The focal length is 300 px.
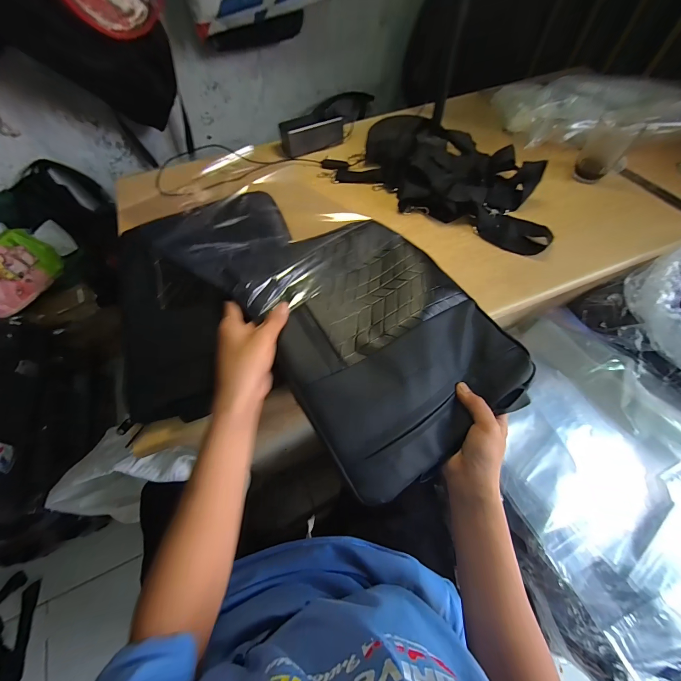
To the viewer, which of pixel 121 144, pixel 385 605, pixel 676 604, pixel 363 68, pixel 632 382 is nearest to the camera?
pixel 385 605

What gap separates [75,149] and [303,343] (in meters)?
1.13

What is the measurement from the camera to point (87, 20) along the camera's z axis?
24.61 inches

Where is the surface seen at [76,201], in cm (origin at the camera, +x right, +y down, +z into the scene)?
(-86.7, -45.7, 99.9)

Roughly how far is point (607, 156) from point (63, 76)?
4.085 ft

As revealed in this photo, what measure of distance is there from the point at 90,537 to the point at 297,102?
5.305 feet

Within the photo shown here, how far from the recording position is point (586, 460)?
0.48 metres

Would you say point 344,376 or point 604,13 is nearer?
point 344,376

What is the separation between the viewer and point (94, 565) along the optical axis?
3.121 ft

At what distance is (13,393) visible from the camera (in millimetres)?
828

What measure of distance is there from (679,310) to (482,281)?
0.938 ft

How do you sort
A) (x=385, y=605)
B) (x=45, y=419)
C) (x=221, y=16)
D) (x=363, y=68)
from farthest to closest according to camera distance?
(x=363, y=68), (x=45, y=419), (x=221, y=16), (x=385, y=605)

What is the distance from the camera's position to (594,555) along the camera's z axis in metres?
0.41

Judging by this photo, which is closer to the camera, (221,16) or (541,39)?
(221,16)

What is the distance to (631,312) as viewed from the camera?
50.0 centimetres

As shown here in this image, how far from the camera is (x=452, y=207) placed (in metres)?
0.52

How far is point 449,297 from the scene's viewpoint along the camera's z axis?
408mm

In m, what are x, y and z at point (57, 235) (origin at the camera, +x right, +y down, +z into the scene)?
(-0.885, -0.327, 0.948)

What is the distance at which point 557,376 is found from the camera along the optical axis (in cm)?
55.2

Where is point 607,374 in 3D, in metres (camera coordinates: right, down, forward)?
(0.461, 0.059, 0.524)

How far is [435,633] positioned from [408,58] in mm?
1536

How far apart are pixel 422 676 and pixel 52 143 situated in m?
1.40

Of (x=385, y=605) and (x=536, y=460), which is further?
(x=536, y=460)
